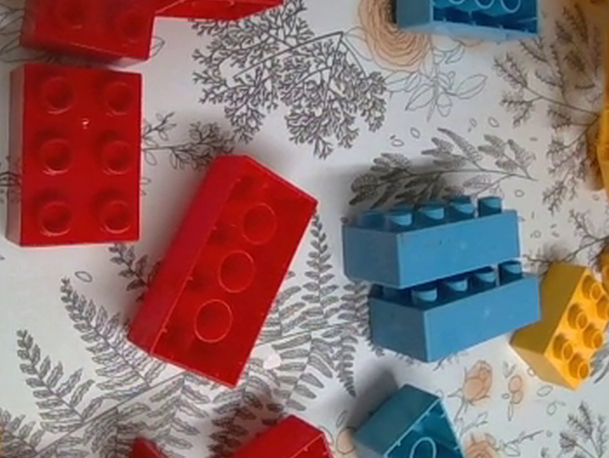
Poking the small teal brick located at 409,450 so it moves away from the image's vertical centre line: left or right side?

left

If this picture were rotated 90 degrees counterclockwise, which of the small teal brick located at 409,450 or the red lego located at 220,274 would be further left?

the red lego

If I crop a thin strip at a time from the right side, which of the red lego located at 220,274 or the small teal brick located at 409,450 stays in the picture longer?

the red lego

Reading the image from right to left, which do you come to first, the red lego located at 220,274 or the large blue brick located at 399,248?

the large blue brick

